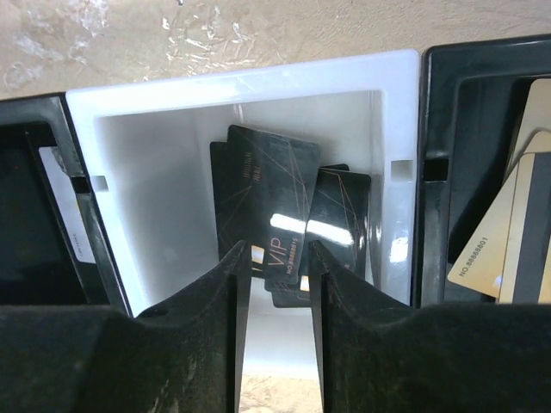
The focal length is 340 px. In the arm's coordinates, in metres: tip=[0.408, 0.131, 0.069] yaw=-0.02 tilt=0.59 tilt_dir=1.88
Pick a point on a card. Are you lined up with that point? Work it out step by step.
Card: pixel (525, 267)
Spot straight below the gripper: (297, 211)
Error right in the image ≈ 0.120 m
Error up in the image ≈ -0.021 m
Image right, in the arm's axes = (cos(yaw), sin(yaw)) = (cos(-0.02), sin(-0.02)) = (1.000, -0.020)
Image up, in the arm's axes = (-sin(yaw), cos(yaw)) = (0.020, 1.000)
Move = error right · image right + error up · image up = 0.120 · (1.000, -0.020) + (-0.021) · (0.020, 1.000) = (0.120, -0.023) m
New position = tip + move = (0.408, 0.131) + (0.120, -0.023) = (0.528, 0.108) m
Distance to move = √(0.120² + (-0.023)²) = 0.122 m
Lined up (within 0.02 m)? 0.122 ≥ 0.02, so no
